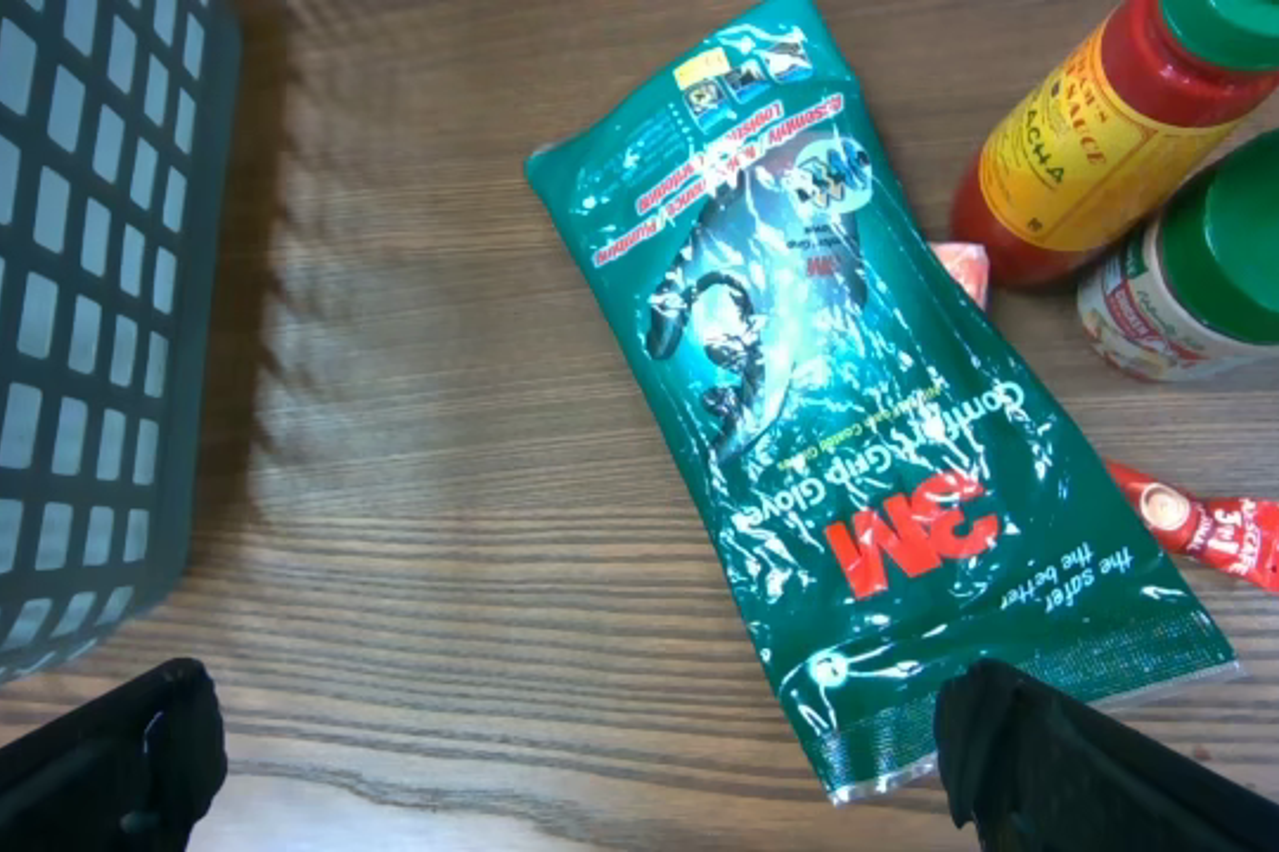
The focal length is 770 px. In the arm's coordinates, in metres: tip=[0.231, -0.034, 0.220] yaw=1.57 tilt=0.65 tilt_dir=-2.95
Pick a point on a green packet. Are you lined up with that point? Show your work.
Green packet: pixel (929, 536)
Where the gripper would land if lowered vertically: (665, 606)
Error right in the picture ≈ 0.095 m
Error up in the picture ≈ 0.028 m
Picture right, in the arm's axes = (cos(yaw), sin(yaw)) = (cos(1.57), sin(1.57)) = (0.001, 1.000)
Picture up, in the arm's axes = (-sin(yaw), cos(yaw)) = (-1.000, 0.001)
Move = error right · picture right + error up · picture up = 0.095 · (0.001, 1.000) + 0.028 · (-1.000, 0.001) = (-0.028, 0.095) m
Target = tip + move = (0.231, -0.034) + (-0.028, 0.095) = (0.203, 0.061) m
Distance to move = √((-0.028)² + 0.095²) = 0.099 m
Lined up (within 0.02 m)? 0.099 ≥ 0.02, so no
